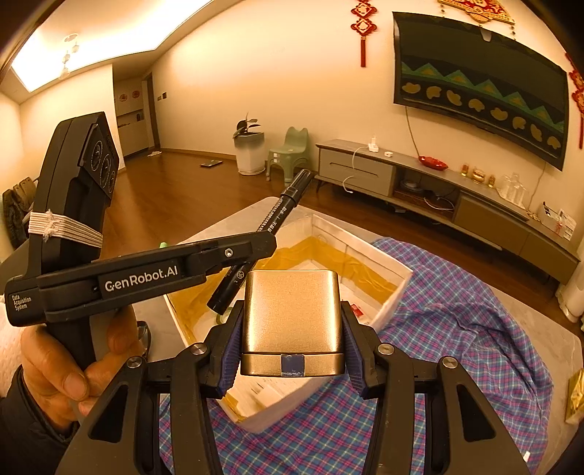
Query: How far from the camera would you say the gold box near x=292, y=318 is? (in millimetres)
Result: 96
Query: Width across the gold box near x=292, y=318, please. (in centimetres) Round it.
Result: 4
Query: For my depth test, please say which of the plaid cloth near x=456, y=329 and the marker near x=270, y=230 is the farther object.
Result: plaid cloth
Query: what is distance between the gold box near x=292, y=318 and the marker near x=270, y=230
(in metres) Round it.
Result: 0.08
